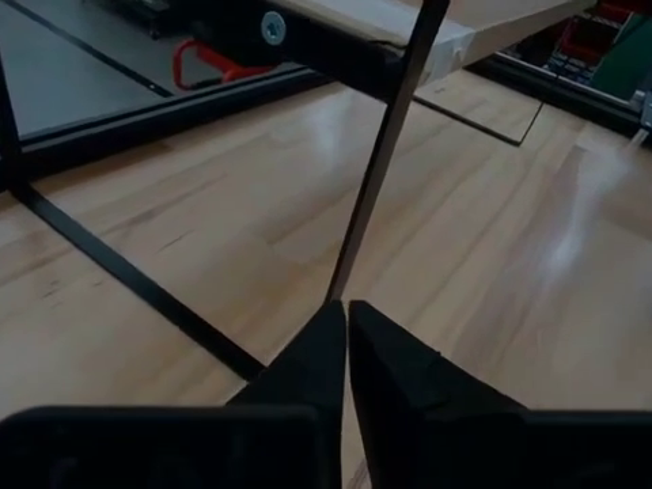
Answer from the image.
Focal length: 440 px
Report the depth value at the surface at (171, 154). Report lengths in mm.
316 mm
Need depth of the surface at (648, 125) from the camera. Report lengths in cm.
55.1 cm
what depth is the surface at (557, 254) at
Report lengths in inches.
12.8 in
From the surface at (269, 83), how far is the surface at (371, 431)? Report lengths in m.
0.383 m
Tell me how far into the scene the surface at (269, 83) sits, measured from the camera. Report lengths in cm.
41.0 cm
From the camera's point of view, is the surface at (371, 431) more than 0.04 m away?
Yep
